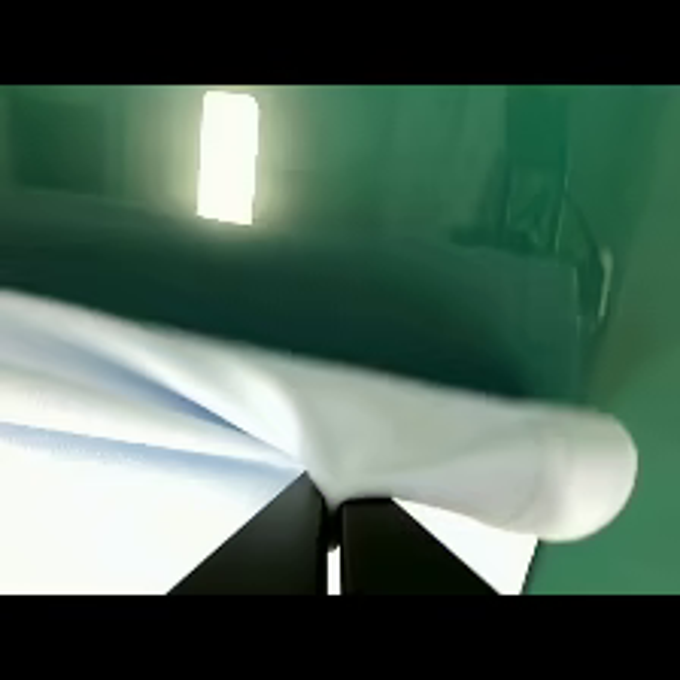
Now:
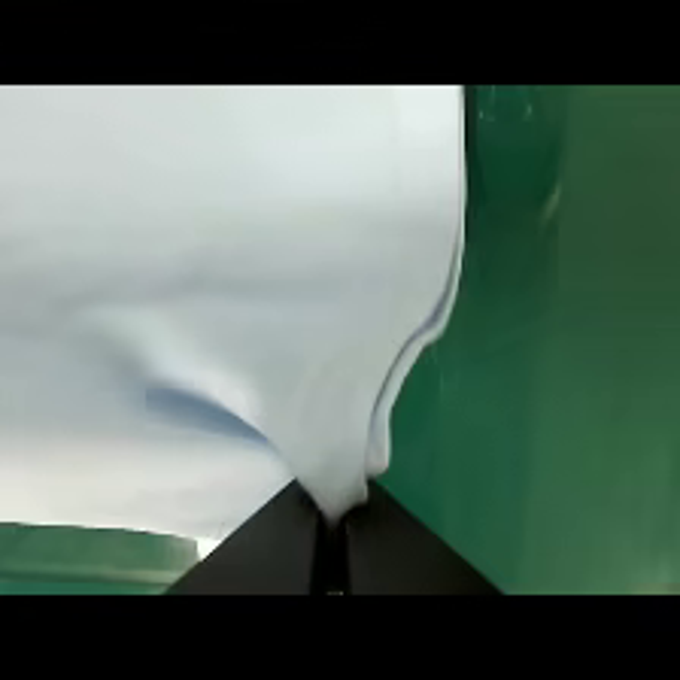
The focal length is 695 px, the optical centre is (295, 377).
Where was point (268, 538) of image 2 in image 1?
on the gripper
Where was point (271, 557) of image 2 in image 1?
on the gripper
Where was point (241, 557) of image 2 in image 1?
on the gripper
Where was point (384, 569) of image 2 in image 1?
on the gripper
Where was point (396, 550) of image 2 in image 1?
on the gripper
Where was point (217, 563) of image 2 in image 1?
on the gripper
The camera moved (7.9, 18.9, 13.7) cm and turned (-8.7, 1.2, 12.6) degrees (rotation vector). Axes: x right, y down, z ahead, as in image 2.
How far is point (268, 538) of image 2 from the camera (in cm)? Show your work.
Match in image 1: it moves with the camera, so can't triangulate
Depth by eye: about 12.2 cm
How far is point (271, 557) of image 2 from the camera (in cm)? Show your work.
Match in image 1: it moves with the camera, so can't triangulate
Depth by eye: about 11.6 cm
